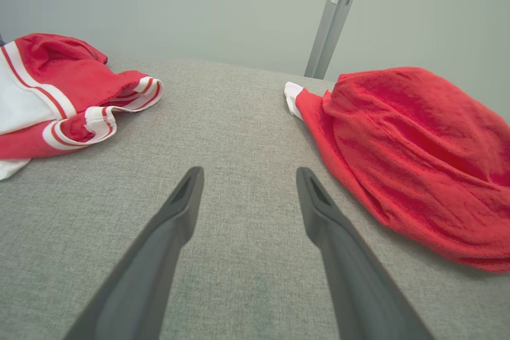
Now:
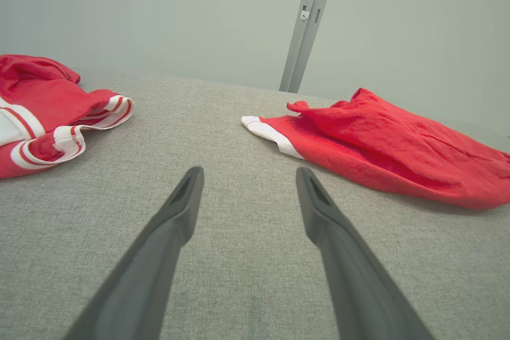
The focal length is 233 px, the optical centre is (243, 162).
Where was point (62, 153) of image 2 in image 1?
[92, 134]
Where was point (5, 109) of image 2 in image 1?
[36, 88]
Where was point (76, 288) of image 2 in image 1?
[110, 273]
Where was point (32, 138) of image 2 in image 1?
[63, 118]
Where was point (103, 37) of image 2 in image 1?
[127, 20]
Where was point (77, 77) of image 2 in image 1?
[104, 58]
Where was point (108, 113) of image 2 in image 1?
[137, 95]
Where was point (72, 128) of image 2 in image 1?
[103, 109]
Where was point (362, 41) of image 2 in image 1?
[396, 25]
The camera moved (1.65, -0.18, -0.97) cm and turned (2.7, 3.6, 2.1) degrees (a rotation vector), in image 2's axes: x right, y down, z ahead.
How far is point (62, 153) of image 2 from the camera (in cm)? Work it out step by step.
Same point in image 1: (92, 134)
Lens distortion: small
Without the rotation = (92, 134) rotated by (-2.7, -3.6, -2.1) degrees = (70, 150)
Disparity in x = 70 − 62 = 8 px, too small to triangulate
Estimated depth ≈ 19.8 cm
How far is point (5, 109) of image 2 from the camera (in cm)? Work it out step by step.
Same point in image 1: (36, 88)
Lens distortion: too large to triangulate
Estimated depth ≈ 20.4 cm
